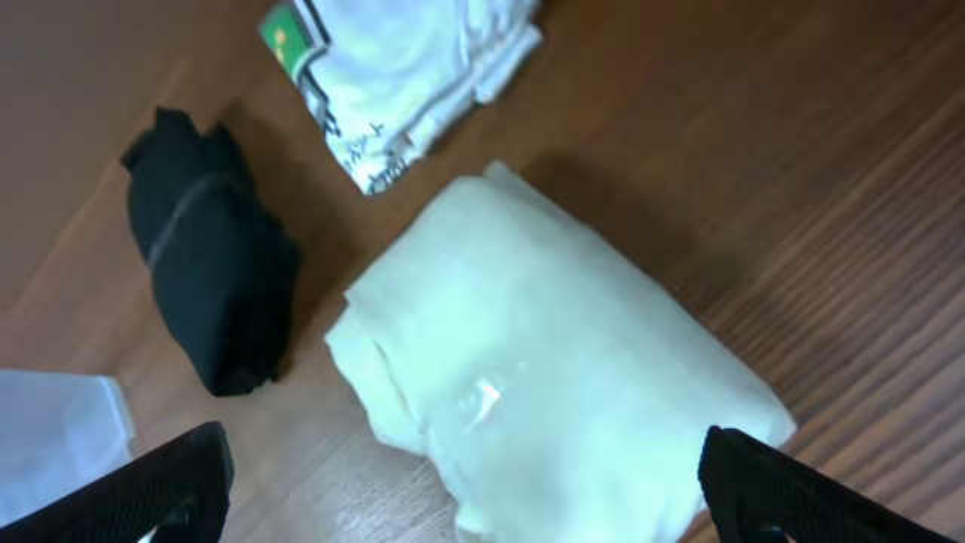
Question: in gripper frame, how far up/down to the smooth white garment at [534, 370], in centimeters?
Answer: Shift 5.3cm down.

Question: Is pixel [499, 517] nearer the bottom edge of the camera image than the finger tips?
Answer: Yes.

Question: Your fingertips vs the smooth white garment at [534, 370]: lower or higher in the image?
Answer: In the image, the fingertips appear lower than the smooth white garment at [534, 370].

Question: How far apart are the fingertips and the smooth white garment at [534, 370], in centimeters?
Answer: 11.4cm away.

